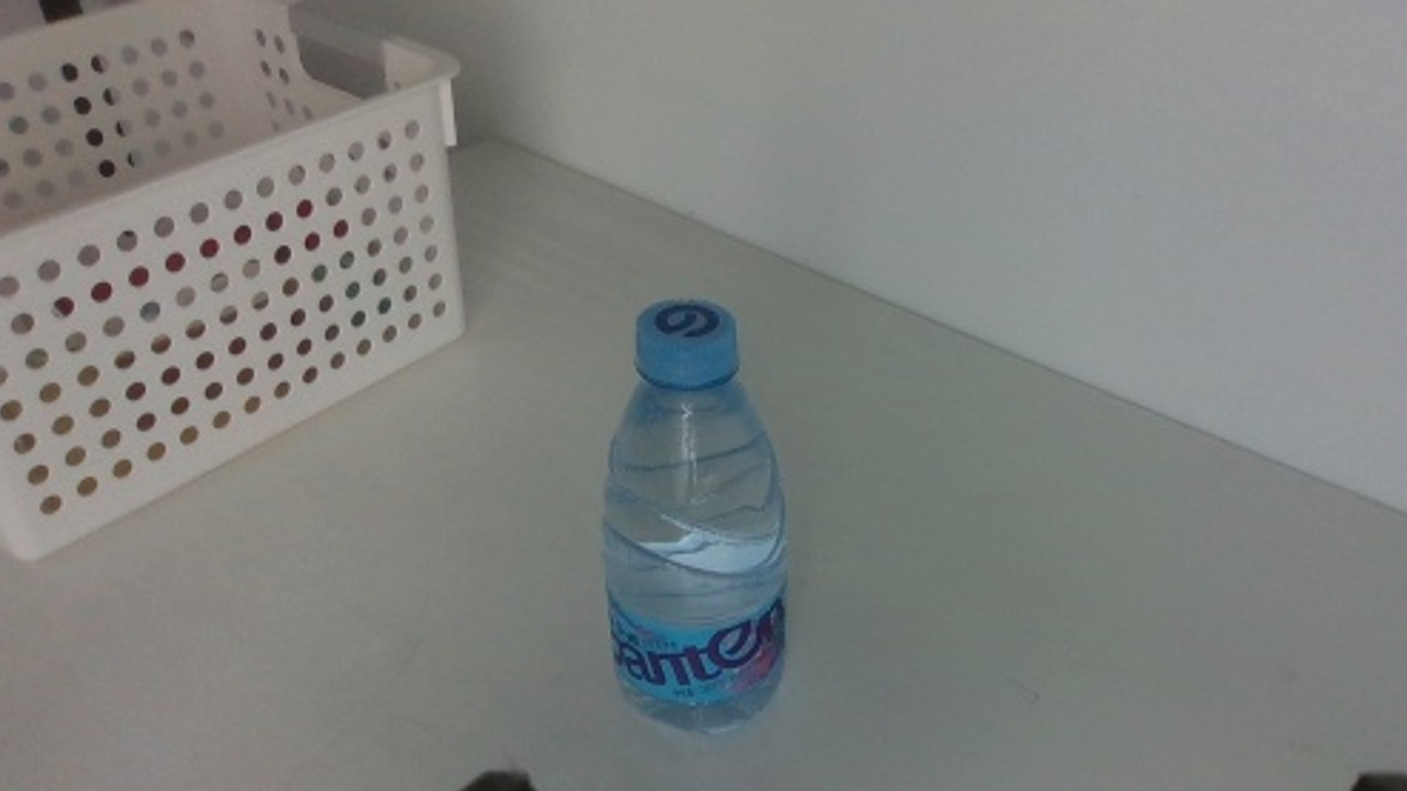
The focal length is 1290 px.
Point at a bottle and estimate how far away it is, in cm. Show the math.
Pixel: (694, 509)
Opposite edges: (606, 516), (783, 516)
Apparent size = 783 - 606 = 177 px
Actual size ≈ 5.8 cm
Distance from the camera = focal length × actual size / apparent size = 1290 × 5.8 / 177 = 42.3 cm
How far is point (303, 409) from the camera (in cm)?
60.8
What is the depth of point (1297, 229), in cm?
56.4
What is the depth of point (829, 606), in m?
0.54
